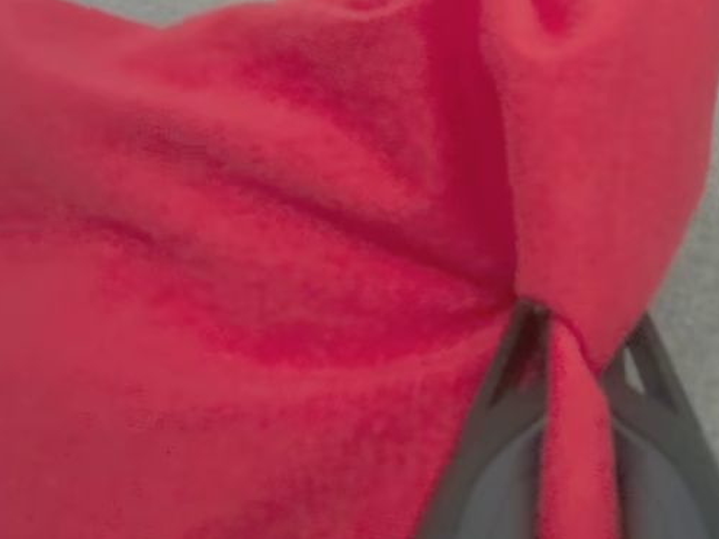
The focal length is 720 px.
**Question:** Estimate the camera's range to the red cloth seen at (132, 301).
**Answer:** Somewhere near 5.9 in.

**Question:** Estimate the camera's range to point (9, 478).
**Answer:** Somewhere near 5.5 in.

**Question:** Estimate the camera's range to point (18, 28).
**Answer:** Somewhere near 7.2 in.

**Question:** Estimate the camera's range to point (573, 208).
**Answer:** Somewhere near 3.6 in.

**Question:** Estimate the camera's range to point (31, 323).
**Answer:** Somewhere near 6.1 in.

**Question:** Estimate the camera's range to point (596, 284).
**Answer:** Somewhere near 3.6 in.

